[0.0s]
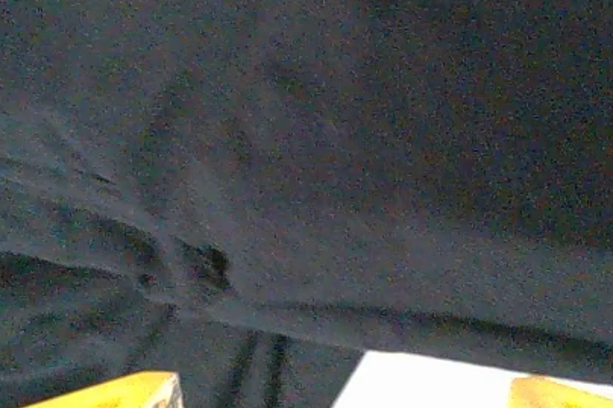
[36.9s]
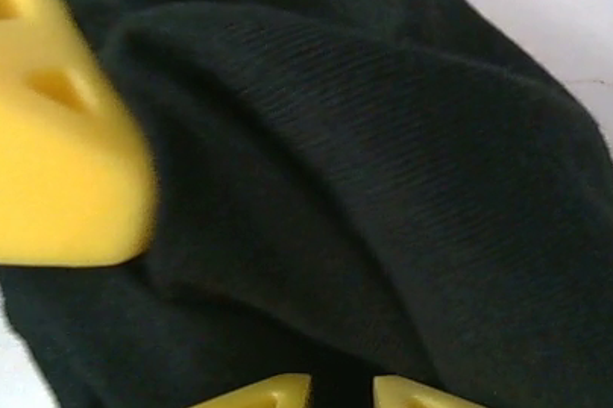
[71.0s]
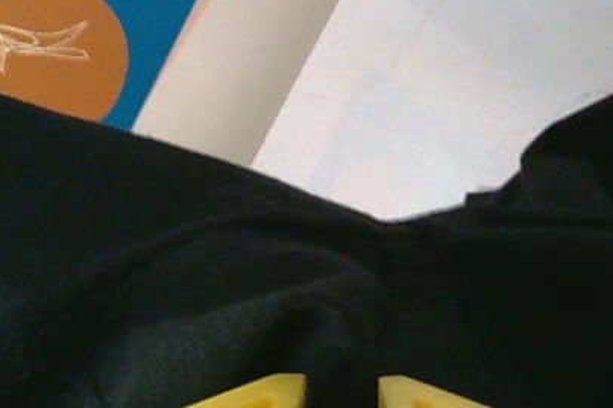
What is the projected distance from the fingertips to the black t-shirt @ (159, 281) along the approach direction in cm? 3.7 cm
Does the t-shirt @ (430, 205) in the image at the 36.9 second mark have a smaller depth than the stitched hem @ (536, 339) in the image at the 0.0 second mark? yes
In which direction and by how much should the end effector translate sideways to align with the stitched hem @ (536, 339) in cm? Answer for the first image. right by 4.7 cm
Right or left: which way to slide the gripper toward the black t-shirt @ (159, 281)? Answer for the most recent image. left
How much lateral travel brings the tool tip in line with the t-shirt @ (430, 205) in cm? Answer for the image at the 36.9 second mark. right by 0.9 cm
